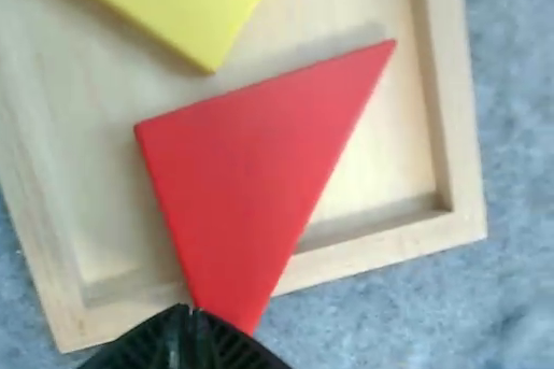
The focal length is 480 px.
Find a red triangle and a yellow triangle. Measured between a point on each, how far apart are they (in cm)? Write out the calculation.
Red triangle: pixel (242, 161), depth ≈ 12.2 cm
Yellow triangle: pixel (196, 11), depth ≈ 11.4 cm
Offset in the image plane ≈ 3.6 cm
Depth offset = 12.2 − 11.4 = 0.8 cm
Total distance = √(offset in the image plane² + depth offset²) = √(3.6² + 0.8²) = 3.7 cm
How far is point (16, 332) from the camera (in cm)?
13.4
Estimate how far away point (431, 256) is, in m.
0.142
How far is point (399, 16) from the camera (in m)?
0.127
